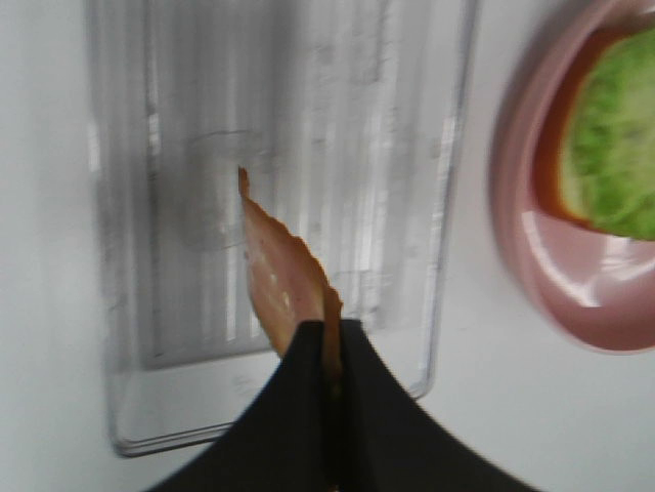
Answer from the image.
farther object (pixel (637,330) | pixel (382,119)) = Pixel (637,330)
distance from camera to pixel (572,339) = 10.7 inches
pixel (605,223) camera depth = 10.4 inches
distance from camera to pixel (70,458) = 9.1 inches
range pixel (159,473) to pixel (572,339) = 8.8 inches
